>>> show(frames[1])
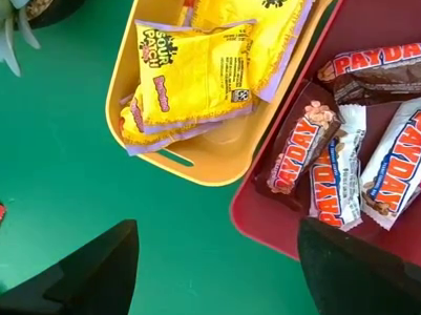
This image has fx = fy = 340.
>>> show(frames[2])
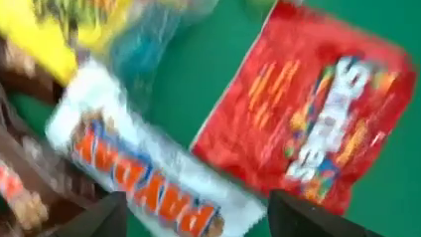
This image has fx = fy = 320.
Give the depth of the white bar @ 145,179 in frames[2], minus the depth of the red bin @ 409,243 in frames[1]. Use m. -0.088m
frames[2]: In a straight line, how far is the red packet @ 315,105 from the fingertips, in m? around 0.079m
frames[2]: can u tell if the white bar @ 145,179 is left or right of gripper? left
